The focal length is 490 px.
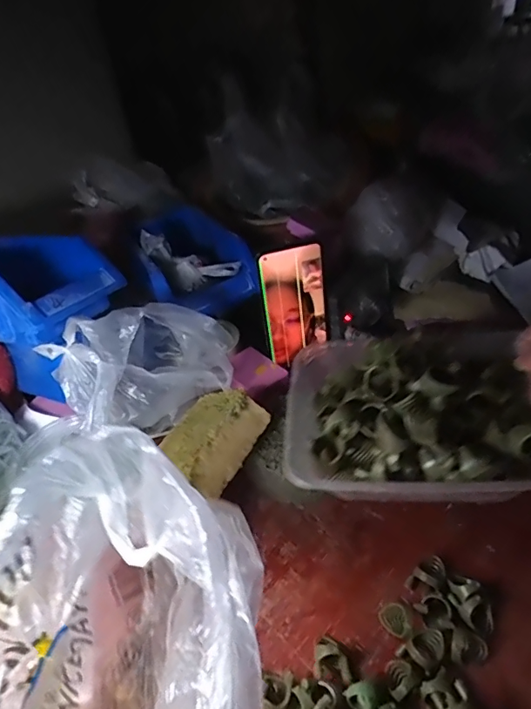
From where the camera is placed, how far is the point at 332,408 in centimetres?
34.9

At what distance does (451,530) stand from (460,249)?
406mm

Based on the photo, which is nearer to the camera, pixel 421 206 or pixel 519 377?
pixel 519 377

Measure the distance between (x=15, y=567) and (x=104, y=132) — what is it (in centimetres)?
124.3

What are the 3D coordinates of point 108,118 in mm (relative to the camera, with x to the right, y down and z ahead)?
(-402, -602, 1257)

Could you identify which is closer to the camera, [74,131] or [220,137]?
[220,137]

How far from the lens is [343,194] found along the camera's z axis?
661 millimetres

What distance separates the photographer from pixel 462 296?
0.69 meters

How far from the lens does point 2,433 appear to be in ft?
1.52

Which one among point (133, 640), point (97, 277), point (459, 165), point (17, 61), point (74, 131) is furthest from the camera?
point (74, 131)

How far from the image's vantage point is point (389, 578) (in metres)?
0.40

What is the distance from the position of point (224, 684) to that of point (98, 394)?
0.871 ft

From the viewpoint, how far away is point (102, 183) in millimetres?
715

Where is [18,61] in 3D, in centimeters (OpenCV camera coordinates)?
(-56.3, -66.9, 112.3)

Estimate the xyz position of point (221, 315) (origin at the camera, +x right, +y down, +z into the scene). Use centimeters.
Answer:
(-5.6, -4.9, 62.5)

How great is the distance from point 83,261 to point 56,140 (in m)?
0.91

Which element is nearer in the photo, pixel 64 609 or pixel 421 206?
pixel 64 609

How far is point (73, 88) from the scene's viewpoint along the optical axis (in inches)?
47.32

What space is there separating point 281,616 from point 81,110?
1.26 meters

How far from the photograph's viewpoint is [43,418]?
20.57 inches

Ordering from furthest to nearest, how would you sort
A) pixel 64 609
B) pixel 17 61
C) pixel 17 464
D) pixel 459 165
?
pixel 17 61
pixel 459 165
pixel 17 464
pixel 64 609

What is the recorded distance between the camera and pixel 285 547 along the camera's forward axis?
1.414 feet

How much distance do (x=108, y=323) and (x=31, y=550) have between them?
0.711ft
